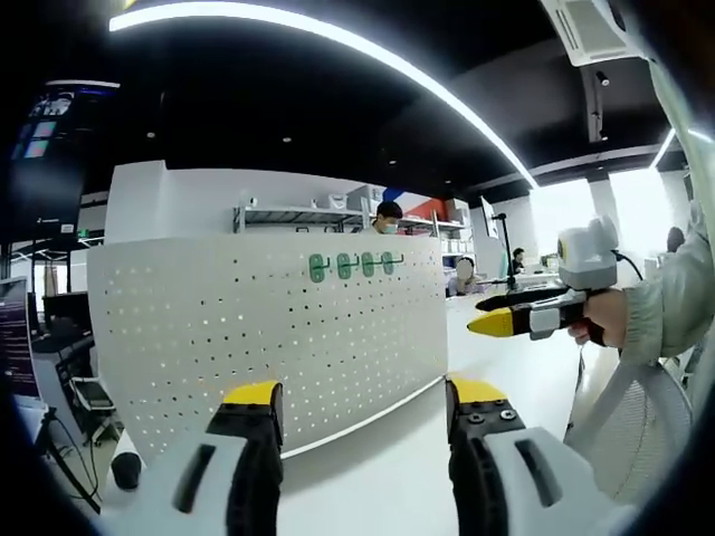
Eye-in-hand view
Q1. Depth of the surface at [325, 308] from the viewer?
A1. 14.7 in

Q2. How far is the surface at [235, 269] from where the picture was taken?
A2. 11.4 in

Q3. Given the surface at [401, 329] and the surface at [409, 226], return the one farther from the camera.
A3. The surface at [409, 226]

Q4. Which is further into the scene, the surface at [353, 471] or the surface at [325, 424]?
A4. The surface at [325, 424]

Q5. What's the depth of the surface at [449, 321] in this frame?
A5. 46.9 in

